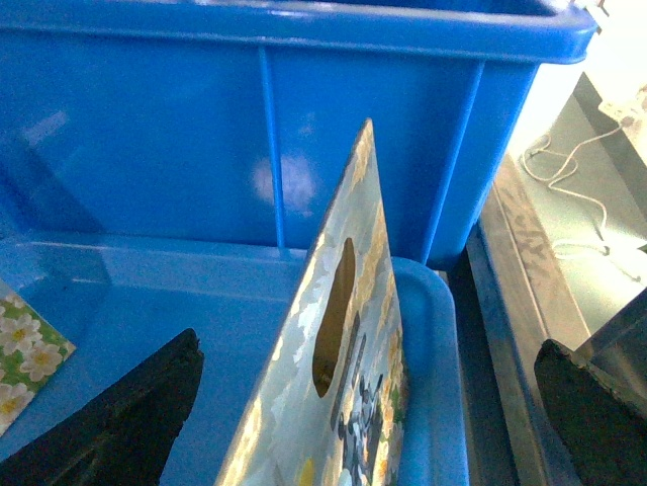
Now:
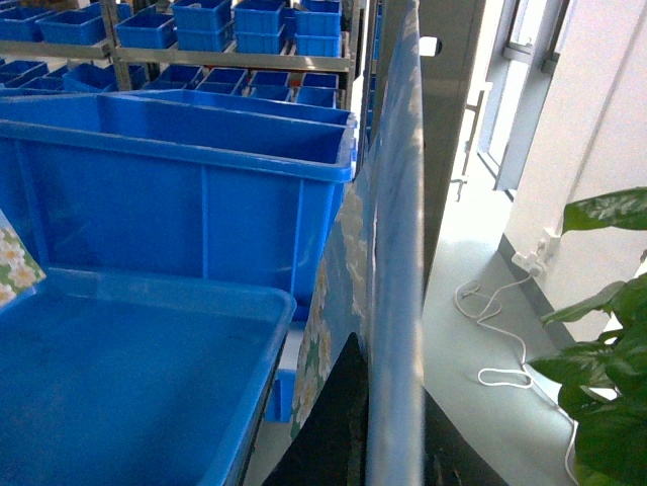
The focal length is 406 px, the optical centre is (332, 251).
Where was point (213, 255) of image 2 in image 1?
[291, 210]
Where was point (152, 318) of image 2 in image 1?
[205, 317]
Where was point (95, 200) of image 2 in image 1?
[61, 130]
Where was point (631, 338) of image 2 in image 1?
out of view
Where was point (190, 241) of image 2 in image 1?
[248, 190]
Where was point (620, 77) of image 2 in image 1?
out of view
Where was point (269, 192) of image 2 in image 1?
[402, 92]
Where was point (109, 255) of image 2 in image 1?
[115, 216]
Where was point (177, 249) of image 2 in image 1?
[226, 204]
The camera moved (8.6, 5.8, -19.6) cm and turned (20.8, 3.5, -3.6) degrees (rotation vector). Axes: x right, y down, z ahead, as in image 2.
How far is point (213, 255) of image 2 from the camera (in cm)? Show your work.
In image 1: (291, 210)
Lens distortion: small
Without the rotation = (291, 210) rotated by (-20.8, -3.5, 3.6) degrees = (262, 357)
Disparity in y = 357 - 255 = 102 px
Pixels from centre = 357 - 251 = 106 px
Depth = (focal length · move down - pixels from centre · move ahead) / disparity = (406 · 5.8 - 106 · (-19.6)) / 102 = (2354.8 - (-2077.6)) / 102 = 4432.4 / 102 = 43.5 cm
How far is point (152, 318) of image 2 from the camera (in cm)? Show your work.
In image 1: (205, 317)
Lens distortion: small
Without the rotation = (205, 317) rotated by (-20.8, -3.5, 3.6) degrees = (148, 478)
Disparity in y = 478 - 318 = 160 px
Pixels from centre = 478 - 251 = 227 px
Depth = (focal length · move down - pixels from centre · move ahead) / disparity = (406 · 5.8 - 227 · (-19.6)) / 160 = (2354.8 - (-4449.2)) / 160 = 6804 / 160 = 42.5 cm
